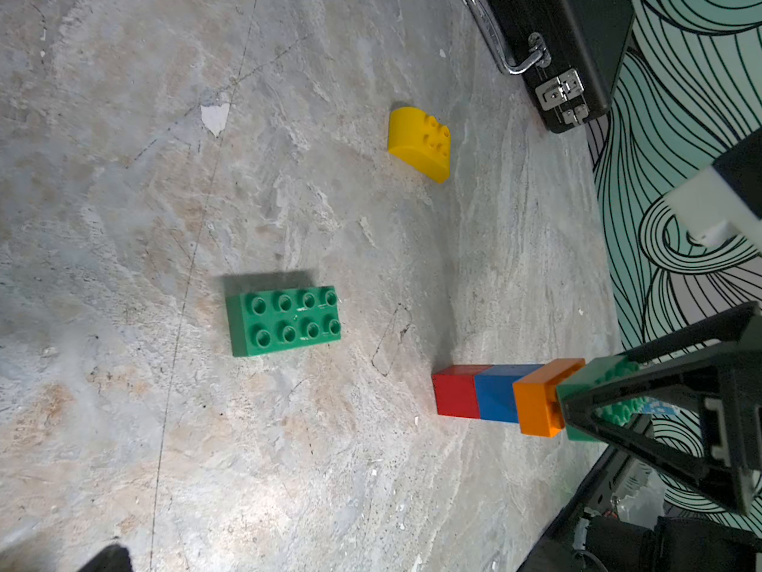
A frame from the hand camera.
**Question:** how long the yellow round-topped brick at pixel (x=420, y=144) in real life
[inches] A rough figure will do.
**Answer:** About 2 in.

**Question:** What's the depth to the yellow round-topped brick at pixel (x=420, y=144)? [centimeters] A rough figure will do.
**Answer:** About 31 cm.

